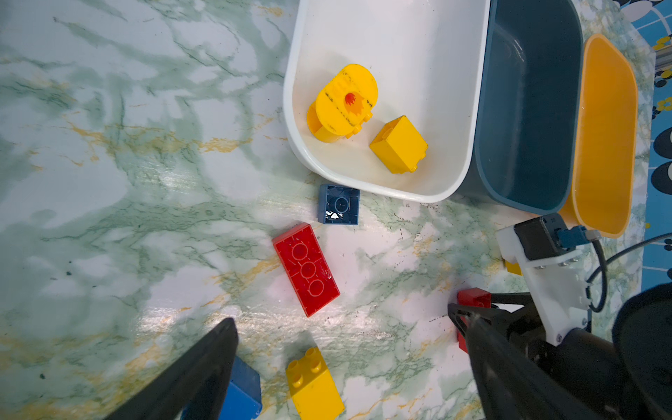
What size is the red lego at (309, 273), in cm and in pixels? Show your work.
True size ≈ 6.7 cm
Opposite edges: (289, 230), (324, 305)
Apparent size = sqrt((324 - 289)^2 + (305 - 230)^2) = 83 px
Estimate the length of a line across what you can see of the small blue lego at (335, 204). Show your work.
True size ≈ 3.6 cm
Opposite edges: (318, 203), (358, 206)
Apparent size = sqrt((358 - 318)^2 + (206 - 203)^2) = 40 px
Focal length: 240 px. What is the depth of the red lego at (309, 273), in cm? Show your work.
Distance from the camera = focal length * true size / apparent size = 240 * 6.7 / 83 = 19.4 cm
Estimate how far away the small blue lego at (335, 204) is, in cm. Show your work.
Distance from the camera = focal length * true size / apparent size = 240 * 3.6 / 40 = 21.6 cm
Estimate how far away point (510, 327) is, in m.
0.201
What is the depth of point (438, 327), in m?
0.277
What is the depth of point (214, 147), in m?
0.185
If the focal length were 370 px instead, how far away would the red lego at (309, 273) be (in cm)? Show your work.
Distance from the camera = focal length * true size / apparent size = 370 * 6.7 / 83 = 29.9 cm
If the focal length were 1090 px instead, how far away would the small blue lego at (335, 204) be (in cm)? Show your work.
Distance from the camera = focal length * true size / apparent size = 1090 * 3.6 / 40 = 98.1 cm
